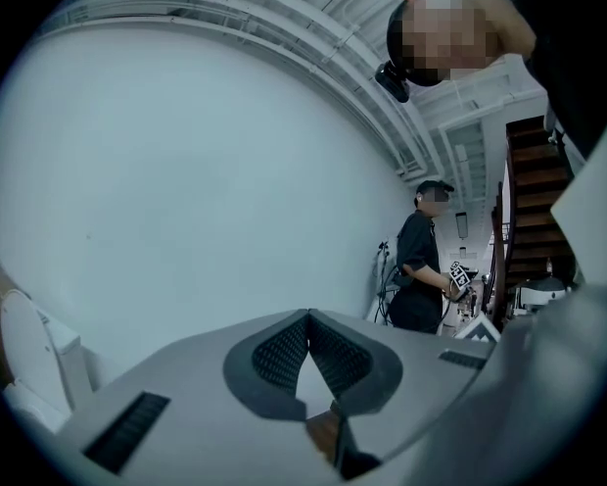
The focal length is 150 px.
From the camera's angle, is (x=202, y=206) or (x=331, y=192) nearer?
(x=202, y=206)

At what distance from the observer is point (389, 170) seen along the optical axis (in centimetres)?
141.9

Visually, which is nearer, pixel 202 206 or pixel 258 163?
pixel 202 206

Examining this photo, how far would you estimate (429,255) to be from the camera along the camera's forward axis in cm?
72.1

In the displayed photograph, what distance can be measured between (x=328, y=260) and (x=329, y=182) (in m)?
0.478

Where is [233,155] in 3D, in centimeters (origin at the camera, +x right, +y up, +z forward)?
(-31.7, 39.6, 57.3)

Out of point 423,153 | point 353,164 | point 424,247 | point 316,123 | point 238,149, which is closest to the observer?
point 238,149

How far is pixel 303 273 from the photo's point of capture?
28.66 inches

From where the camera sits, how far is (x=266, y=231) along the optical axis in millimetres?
640

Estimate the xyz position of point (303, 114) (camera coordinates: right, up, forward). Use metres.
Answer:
(0.004, 0.878, 0.813)

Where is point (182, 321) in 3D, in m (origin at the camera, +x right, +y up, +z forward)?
(-0.454, -0.301, 0.430)

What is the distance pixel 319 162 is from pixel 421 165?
4.681 feet

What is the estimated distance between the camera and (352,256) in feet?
3.090

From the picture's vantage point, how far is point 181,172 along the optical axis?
455 millimetres

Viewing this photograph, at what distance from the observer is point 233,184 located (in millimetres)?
571

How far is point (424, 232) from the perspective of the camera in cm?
71.9

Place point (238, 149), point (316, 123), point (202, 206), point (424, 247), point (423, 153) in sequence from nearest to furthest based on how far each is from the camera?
1. point (202, 206)
2. point (238, 149)
3. point (424, 247)
4. point (316, 123)
5. point (423, 153)

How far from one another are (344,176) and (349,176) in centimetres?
5.9

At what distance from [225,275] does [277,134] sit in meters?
0.765

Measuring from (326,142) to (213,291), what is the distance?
1091 mm

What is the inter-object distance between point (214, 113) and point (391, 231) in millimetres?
1566

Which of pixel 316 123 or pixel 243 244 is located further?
pixel 316 123

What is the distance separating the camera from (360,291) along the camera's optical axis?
0.968 metres
